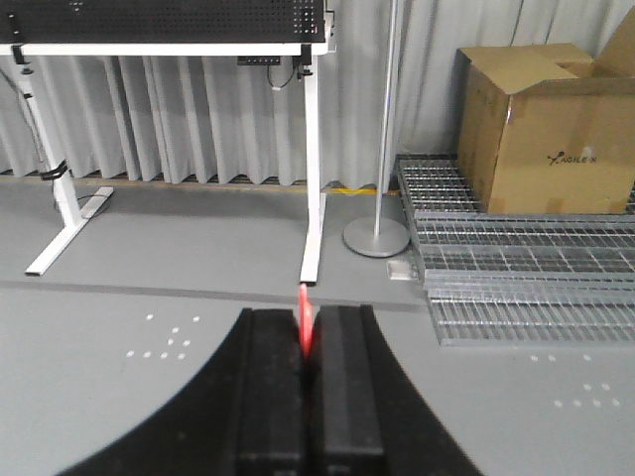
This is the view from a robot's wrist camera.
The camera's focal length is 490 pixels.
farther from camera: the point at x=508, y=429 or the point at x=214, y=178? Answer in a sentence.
The point at x=214, y=178 is the farther one.

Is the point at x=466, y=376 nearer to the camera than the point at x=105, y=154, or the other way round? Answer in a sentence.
The point at x=466, y=376 is in front.

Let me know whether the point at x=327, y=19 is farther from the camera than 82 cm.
yes

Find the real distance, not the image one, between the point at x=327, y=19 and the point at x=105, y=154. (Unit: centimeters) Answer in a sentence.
They're about 131 cm apart.

